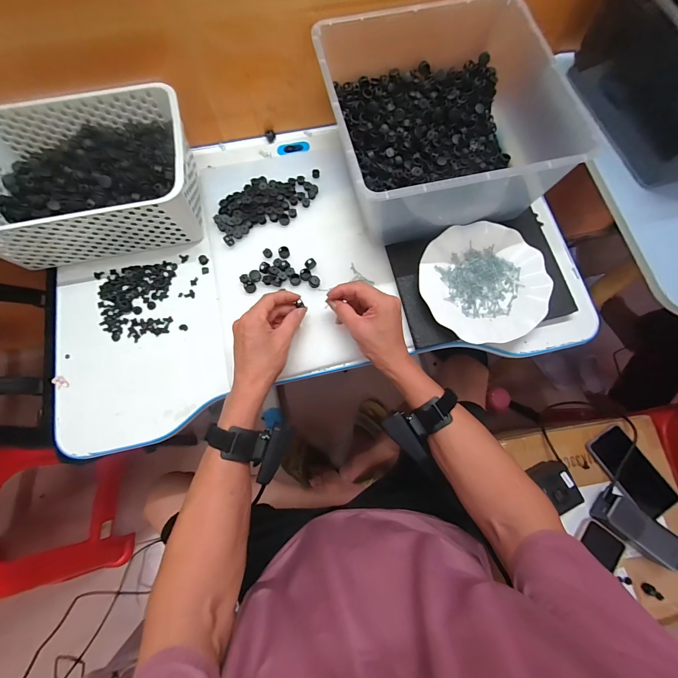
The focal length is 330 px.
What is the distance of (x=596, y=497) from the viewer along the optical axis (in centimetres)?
58.4

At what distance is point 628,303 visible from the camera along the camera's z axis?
99.4 cm

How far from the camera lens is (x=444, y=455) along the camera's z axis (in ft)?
1.309

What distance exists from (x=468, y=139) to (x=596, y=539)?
745 mm

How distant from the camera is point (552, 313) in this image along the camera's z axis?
45.8 centimetres

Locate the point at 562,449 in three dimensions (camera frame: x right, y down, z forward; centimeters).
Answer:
(43.2, 21.4, 61.4)

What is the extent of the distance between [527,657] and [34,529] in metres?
1.391

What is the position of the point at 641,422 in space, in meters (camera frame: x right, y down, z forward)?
(0.606, 0.167, 0.628)

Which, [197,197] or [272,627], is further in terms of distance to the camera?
[197,197]

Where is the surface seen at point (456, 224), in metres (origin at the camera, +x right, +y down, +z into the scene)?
(0.179, -0.172, 0.494)

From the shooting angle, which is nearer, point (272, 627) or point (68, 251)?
point (272, 627)

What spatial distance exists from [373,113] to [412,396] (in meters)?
0.447

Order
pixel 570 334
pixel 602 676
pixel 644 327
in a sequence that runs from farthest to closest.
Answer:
pixel 644 327, pixel 570 334, pixel 602 676

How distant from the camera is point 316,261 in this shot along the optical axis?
20.44 inches

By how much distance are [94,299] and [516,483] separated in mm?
625

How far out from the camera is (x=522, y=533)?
33.2 cm

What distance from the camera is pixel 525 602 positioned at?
0.267m

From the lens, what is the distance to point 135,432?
46.8 centimetres

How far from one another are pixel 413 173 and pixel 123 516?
1131mm

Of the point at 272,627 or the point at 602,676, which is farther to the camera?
the point at 272,627

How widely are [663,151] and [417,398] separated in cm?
48.2

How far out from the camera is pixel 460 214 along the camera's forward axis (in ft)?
1.606

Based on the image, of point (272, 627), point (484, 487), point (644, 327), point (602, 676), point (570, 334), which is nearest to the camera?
point (602, 676)
